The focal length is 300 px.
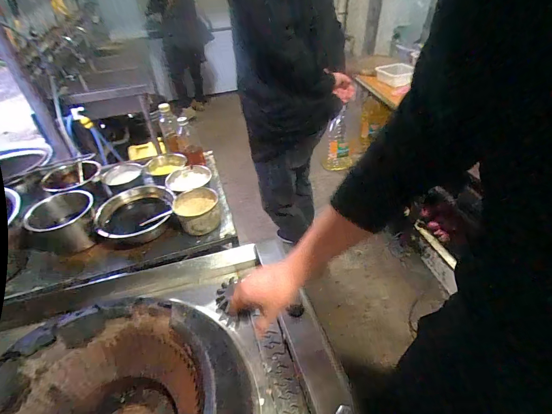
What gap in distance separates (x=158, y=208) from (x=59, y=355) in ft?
1.374

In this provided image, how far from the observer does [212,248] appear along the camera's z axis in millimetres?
779

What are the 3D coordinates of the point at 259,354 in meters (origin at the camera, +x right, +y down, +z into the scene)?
(-0.036, 0.312, 0.629)

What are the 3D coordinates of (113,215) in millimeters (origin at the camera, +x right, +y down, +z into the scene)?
(-439, 23, 801)

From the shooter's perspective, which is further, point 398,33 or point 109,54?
point 398,33

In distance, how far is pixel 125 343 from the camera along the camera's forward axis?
61.2 centimetres

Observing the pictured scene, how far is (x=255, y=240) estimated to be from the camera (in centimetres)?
181.4

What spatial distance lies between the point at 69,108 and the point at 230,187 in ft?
3.295

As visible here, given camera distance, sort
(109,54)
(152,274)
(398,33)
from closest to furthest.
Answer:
(152,274)
(109,54)
(398,33)

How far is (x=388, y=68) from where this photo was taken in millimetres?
1701

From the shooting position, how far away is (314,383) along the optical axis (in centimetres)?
57.9

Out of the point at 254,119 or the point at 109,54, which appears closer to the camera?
the point at 254,119

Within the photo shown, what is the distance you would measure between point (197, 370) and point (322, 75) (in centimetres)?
92.5

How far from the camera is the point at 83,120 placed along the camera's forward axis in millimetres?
1583

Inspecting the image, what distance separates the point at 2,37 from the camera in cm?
133.5

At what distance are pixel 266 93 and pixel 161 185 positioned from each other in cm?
44.9

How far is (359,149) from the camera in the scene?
2253 millimetres

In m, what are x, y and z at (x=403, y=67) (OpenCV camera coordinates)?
(0.737, -0.810, 1.723)

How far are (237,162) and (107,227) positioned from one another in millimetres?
1864

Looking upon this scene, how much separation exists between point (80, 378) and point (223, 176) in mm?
2000

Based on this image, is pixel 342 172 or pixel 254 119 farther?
pixel 342 172

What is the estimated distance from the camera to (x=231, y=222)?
83.7cm

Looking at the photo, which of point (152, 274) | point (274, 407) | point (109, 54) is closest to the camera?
point (274, 407)
